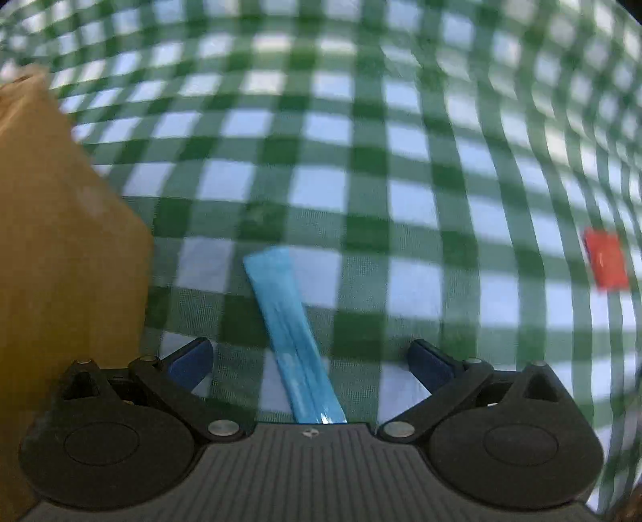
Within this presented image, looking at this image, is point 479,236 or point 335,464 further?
point 479,236

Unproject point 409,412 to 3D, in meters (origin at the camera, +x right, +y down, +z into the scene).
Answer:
(0.024, 0.036, 0.066)

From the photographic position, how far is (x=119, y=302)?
126 mm

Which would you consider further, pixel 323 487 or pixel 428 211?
pixel 428 211

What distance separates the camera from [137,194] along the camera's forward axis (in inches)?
7.05

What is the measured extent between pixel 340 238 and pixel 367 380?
0.257 feet

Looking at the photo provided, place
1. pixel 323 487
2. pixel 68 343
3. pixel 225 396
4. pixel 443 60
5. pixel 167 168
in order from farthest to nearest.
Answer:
1. pixel 443 60
2. pixel 167 168
3. pixel 225 396
4. pixel 68 343
5. pixel 323 487

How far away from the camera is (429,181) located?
185 mm

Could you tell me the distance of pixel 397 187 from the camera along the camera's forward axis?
182 millimetres

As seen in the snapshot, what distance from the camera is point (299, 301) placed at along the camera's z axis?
152 millimetres

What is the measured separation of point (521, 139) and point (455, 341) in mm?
209

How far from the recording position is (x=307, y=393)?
0.137m

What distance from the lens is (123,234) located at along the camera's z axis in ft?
0.424

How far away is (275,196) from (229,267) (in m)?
0.052

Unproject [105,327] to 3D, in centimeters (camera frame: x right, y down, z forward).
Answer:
(-9.7, 2.8, 11.3)

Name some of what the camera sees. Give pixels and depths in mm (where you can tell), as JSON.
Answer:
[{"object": "blue stick sachet", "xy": [289, 325], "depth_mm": 148}, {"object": "cardboard box", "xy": [60, 249]}]

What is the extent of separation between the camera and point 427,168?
189 millimetres

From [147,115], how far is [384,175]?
21.0 centimetres
